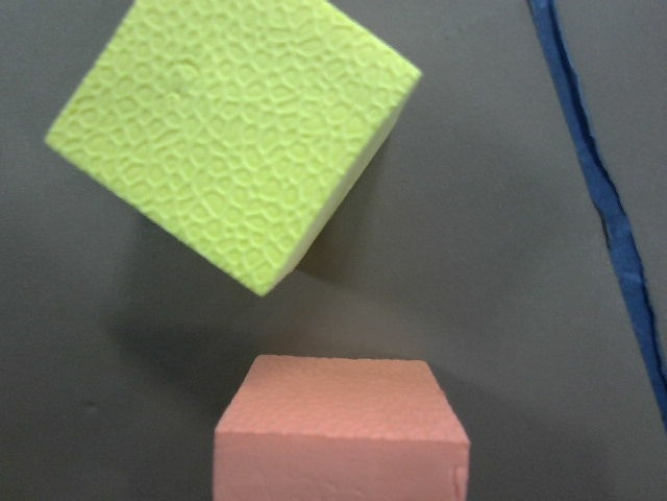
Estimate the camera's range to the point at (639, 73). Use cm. about 16.0 cm
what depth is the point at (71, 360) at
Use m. about 0.172 m
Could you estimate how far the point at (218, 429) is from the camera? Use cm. about 11.3 cm
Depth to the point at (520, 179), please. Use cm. about 16.4 cm
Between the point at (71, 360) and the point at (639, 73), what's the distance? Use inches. about 8.6 in
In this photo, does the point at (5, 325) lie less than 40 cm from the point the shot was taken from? yes
